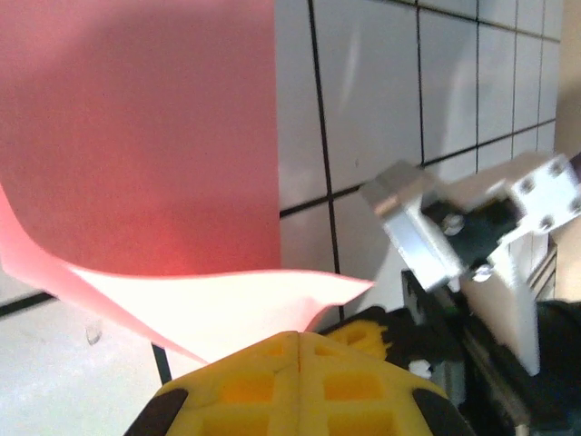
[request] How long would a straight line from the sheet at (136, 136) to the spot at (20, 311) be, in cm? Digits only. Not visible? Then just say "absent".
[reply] 6.0
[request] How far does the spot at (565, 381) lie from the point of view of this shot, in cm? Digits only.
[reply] 12.7
